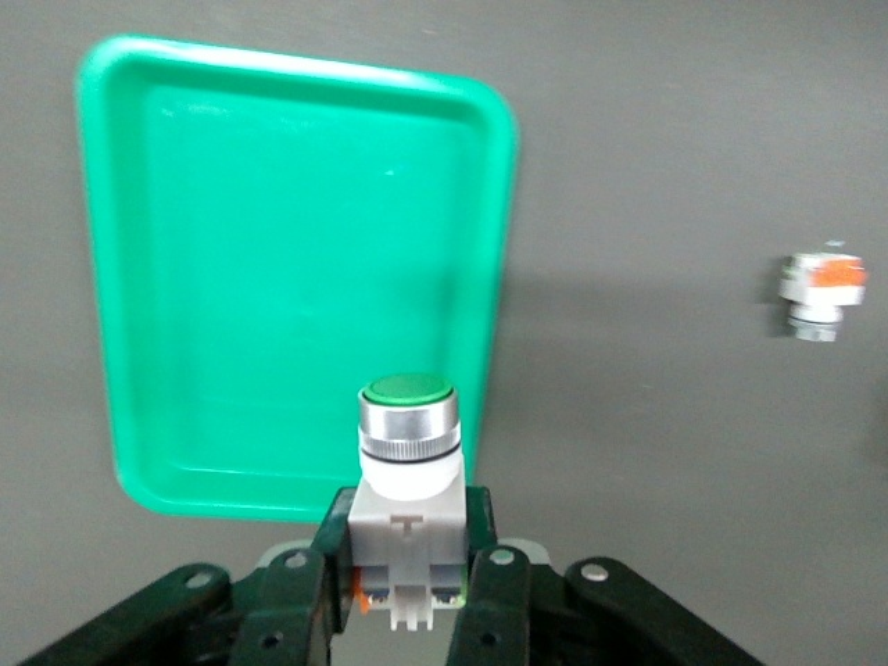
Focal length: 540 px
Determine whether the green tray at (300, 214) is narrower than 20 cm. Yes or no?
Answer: no
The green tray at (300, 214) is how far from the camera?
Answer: The depth is 14.6 in.
